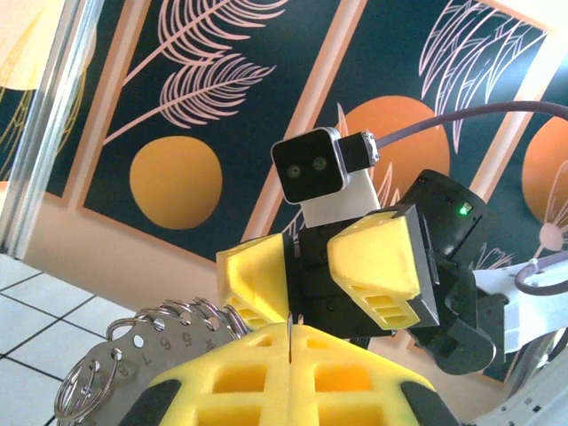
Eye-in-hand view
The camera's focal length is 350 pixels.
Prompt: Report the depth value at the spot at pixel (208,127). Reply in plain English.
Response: 644 millimeters.

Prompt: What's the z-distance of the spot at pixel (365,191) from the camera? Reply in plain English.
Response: Close to 223 millimeters.

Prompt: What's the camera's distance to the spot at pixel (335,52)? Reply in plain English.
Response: I'd say 615 millimeters.

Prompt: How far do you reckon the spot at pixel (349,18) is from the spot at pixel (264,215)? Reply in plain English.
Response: I get 379 millimeters.

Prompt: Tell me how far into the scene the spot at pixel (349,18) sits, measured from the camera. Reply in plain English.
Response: 605 millimeters or so.

